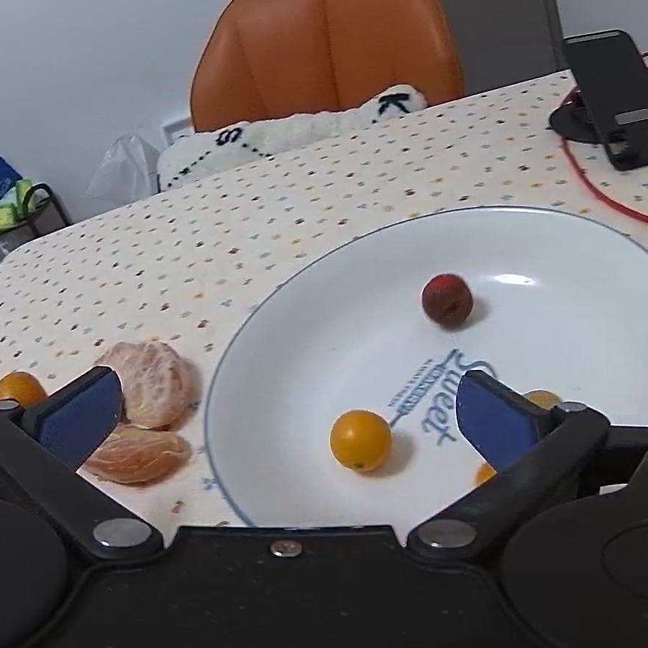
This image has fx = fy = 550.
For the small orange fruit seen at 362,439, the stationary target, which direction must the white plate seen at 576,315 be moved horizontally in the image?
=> left
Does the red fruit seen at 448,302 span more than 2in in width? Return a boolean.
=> false
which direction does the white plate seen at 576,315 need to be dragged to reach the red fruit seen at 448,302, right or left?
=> left
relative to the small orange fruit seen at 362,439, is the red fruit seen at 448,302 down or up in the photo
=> up
